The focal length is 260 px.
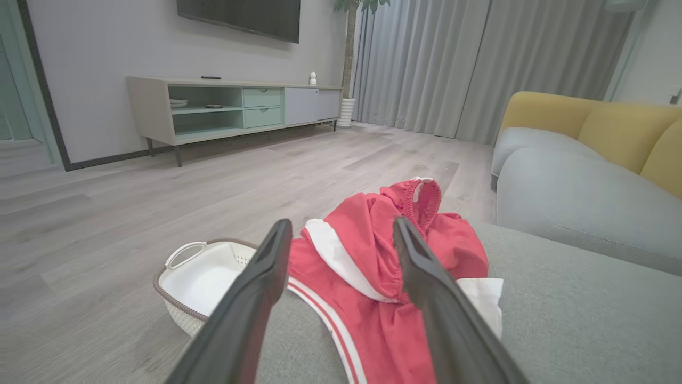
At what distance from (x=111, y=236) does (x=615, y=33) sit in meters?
4.489

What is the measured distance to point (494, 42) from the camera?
304.0 cm

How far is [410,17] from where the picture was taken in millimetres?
3343

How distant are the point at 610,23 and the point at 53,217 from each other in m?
4.702

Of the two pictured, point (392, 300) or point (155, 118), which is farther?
point (155, 118)

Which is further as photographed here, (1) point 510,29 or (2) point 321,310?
(1) point 510,29

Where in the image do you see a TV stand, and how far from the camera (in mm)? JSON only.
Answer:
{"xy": [228, 106], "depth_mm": 1903}

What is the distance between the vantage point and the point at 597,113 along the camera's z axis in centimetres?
195.6

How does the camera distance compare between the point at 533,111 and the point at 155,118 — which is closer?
the point at 155,118

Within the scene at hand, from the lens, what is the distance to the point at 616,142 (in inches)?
58.92

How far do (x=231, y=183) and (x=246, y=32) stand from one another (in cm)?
145.6

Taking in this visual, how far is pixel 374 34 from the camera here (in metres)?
3.612

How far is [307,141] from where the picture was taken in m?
2.552

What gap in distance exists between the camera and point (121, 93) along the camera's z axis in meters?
1.517

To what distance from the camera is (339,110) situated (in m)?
3.115

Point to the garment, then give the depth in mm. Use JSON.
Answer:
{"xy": [373, 277], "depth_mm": 261}

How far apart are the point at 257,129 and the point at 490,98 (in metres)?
2.924

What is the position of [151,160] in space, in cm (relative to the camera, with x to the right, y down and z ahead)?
(-125.0, -28.6, 168.6)

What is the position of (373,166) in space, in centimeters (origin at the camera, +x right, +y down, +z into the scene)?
(25.5, -29.0, 202.0)
